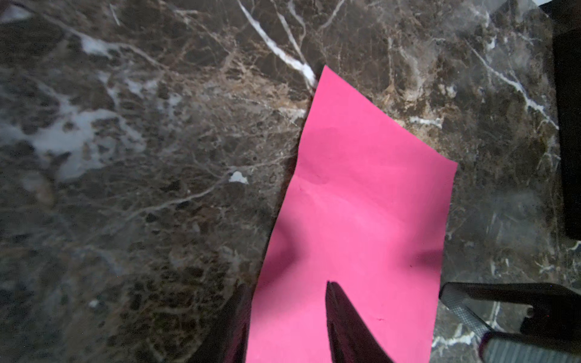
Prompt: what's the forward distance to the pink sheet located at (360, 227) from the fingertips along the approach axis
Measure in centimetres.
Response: 4.2 cm

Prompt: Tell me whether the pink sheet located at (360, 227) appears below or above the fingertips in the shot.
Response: above

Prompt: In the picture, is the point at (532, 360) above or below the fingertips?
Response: below

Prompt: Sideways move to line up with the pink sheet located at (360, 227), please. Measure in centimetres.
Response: right by 4.9 cm

